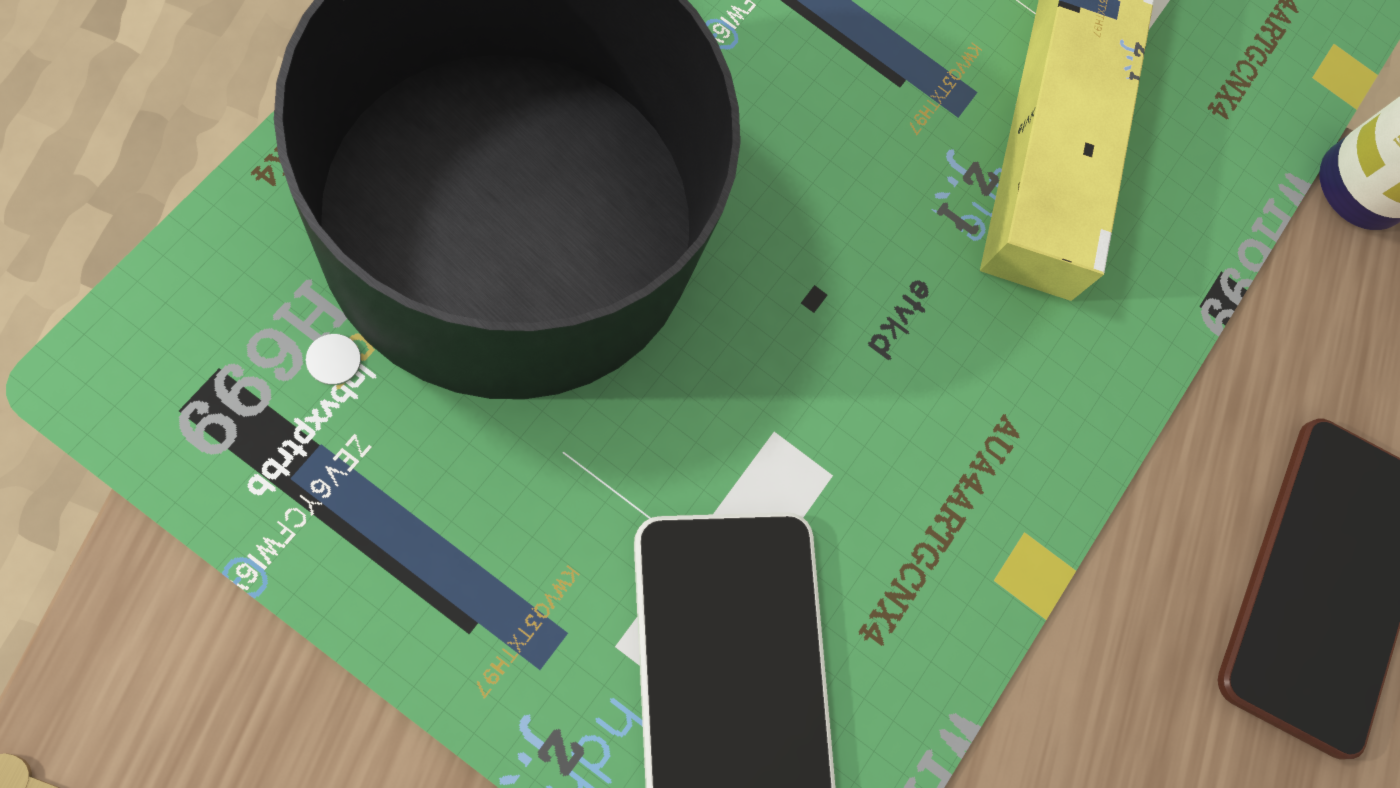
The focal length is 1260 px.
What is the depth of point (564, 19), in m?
0.543
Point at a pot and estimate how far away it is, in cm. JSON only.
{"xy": [507, 177], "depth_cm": 55.6}
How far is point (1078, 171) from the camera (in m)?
0.568
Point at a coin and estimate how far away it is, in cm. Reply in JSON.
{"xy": [333, 359], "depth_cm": 52.2}
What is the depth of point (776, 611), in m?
0.516
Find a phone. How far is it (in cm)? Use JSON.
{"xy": [1322, 595], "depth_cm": 56.0}
